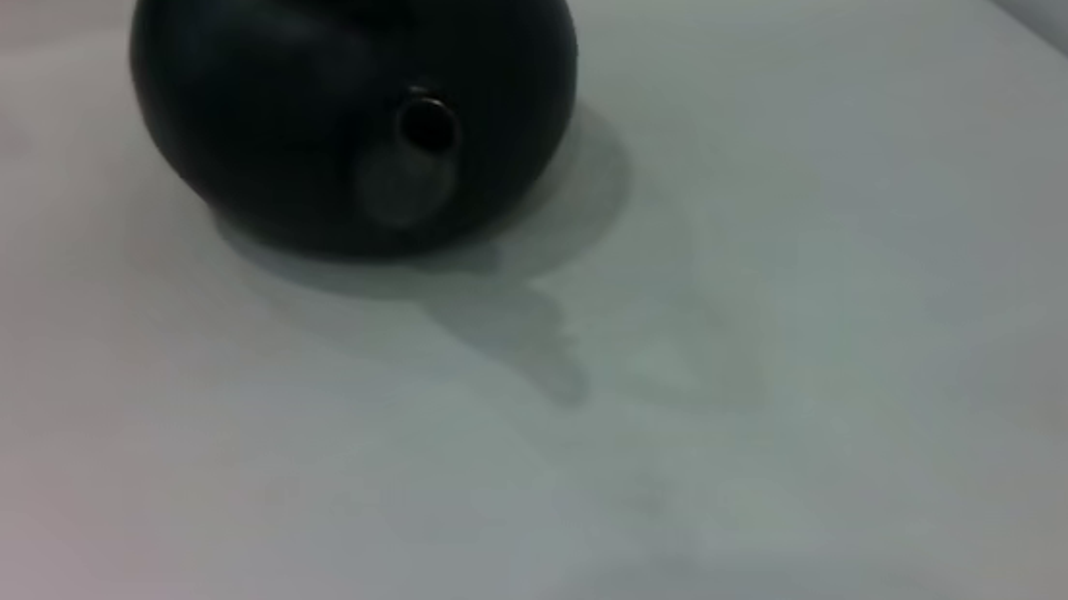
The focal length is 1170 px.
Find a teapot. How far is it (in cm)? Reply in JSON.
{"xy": [349, 62], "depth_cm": 29.8}
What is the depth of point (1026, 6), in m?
0.466
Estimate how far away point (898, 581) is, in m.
0.287
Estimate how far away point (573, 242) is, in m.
0.371
